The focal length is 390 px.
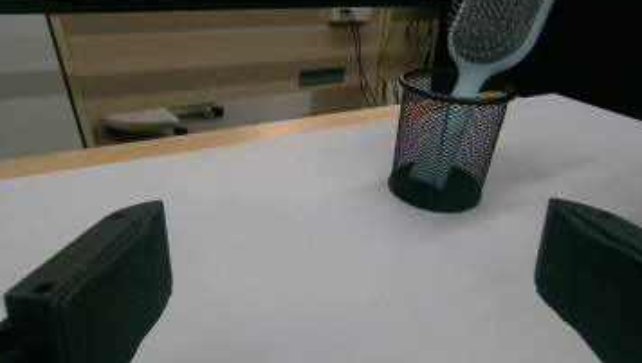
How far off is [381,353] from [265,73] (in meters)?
1.427

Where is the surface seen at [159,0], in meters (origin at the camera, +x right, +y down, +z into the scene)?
(-0.398, -0.444, 0.961)

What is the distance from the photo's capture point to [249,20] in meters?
1.384

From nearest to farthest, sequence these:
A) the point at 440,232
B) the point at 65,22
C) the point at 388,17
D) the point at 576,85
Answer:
1. the point at 440,232
2. the point at 576,85
3. the point at 65,22
4. the point at 388,17

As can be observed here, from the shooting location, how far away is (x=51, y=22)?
111.4 centimetres

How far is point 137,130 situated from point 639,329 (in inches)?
79.41

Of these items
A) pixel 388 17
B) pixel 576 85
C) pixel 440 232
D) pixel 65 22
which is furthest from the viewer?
pixel 388 17

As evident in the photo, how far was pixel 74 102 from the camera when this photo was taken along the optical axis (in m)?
1.222

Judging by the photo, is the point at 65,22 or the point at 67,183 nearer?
the point at 67,183

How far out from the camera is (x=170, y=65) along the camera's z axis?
52.81 inches

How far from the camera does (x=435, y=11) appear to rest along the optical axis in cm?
168.2

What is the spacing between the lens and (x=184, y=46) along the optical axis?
52.29 inches

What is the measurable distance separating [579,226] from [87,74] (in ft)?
4.702

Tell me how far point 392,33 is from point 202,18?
77.0 cm

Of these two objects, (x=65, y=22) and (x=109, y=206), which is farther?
(x=65, y=22)

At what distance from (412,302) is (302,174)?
0.176 m

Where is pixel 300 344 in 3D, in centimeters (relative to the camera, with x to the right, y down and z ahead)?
(-1.1, 8.7, 20.7)

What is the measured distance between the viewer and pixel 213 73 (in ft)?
4.683

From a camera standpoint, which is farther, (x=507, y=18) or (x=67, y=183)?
(x=67, y=183)

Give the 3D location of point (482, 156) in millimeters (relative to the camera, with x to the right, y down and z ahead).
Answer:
(127, -20, 313)

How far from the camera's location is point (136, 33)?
1.236 metres

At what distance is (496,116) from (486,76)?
50 mm

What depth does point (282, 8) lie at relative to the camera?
1108mm
